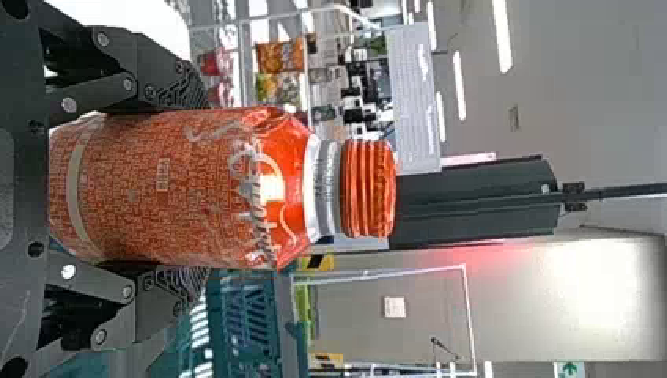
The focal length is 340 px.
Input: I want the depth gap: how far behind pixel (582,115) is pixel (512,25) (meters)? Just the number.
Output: 1.18
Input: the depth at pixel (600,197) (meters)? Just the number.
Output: 1.29
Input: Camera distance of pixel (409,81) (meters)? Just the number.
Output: 1.64
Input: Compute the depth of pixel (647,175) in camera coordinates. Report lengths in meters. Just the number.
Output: 2.06
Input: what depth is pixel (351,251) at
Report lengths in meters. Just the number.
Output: 2.25
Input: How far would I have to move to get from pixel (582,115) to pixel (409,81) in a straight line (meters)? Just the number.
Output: 1.93
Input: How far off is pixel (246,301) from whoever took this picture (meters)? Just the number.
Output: 0.54
